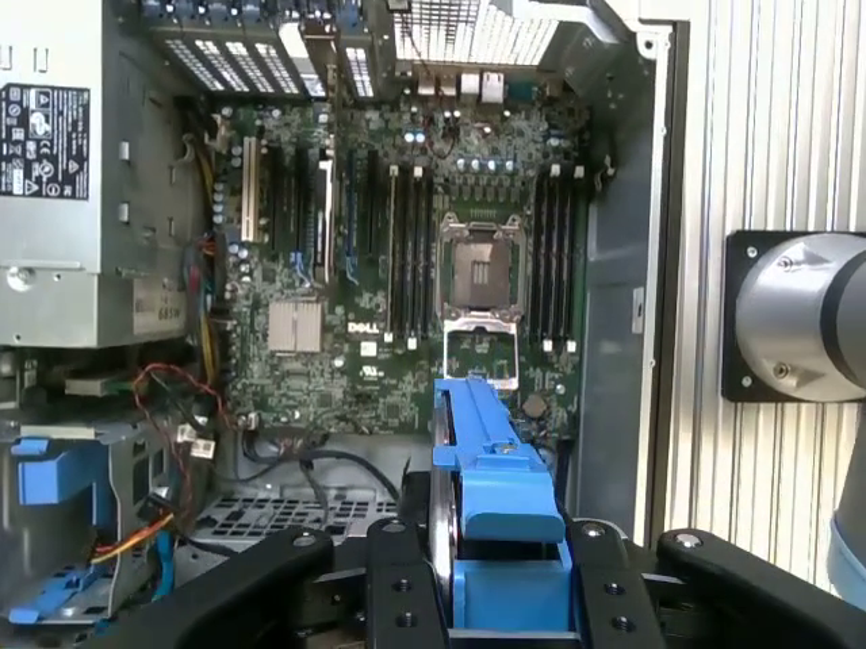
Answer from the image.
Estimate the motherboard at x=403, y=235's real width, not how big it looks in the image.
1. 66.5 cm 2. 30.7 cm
2

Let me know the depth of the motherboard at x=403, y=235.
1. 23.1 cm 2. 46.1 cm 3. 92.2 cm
2

